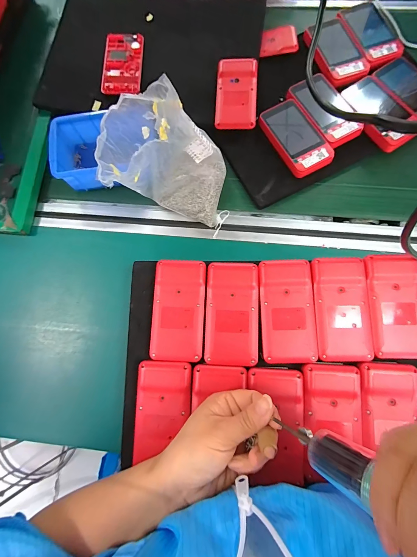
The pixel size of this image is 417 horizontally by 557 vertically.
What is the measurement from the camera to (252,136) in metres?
0.40

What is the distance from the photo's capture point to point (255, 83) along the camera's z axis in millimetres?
416

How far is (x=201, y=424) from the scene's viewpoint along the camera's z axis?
23.3 cm

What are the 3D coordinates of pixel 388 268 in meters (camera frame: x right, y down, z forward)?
(0.215, -0.012, 0.311)

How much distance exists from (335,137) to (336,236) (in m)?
0.15

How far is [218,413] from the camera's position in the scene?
239mm

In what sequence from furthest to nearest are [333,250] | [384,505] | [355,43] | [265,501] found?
1. [355,43]
2. [333,250]
3. [265,501]
4. [384,505]

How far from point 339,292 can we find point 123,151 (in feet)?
1.04

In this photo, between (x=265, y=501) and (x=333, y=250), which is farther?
(x=333, y=250)

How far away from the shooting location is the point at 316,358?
299 millimetres

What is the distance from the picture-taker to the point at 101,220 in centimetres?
41.3

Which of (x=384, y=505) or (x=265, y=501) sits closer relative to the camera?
(x=384, y=505)

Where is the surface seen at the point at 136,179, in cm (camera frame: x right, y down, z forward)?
(-9.2, -12.6, 33.4)

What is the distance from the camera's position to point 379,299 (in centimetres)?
30.6

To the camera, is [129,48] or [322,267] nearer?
[322,267]

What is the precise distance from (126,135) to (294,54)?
34.8 centimetres

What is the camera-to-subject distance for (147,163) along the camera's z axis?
1.080 feet

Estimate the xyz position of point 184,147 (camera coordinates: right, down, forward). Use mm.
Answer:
(-31, -164, 328)

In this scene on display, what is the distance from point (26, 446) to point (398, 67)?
5.200 feet

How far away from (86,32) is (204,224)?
406 millimetres

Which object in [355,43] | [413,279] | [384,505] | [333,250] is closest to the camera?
[384,505]

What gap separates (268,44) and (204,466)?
1.987ft

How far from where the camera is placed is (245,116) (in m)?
0.41
